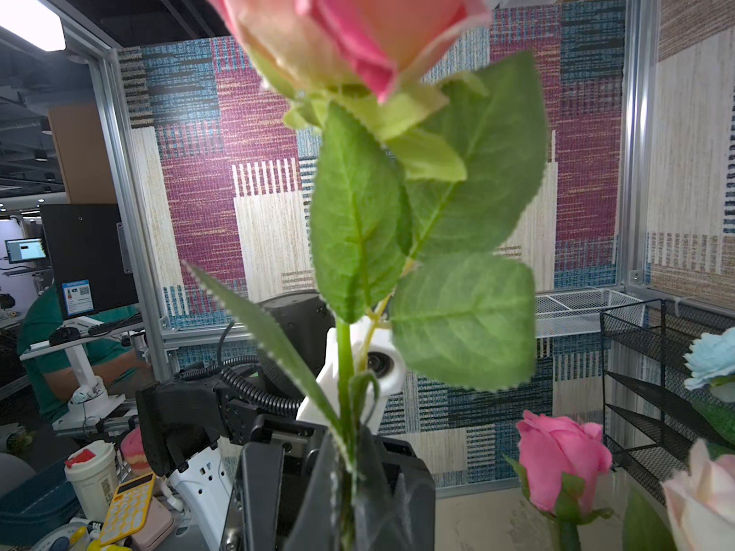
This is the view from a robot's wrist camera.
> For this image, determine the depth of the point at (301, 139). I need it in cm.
The depth is 60.6 centimetres.
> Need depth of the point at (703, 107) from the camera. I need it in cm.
Somewhere near 55.7 centimetres.
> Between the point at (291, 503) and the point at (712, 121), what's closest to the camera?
I'd say the point at (291, 503).
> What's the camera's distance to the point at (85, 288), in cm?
The point at (85, 288) sits about 64.1 centimetres away.
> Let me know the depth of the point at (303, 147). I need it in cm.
I'd estimate 60.9 centimetres.
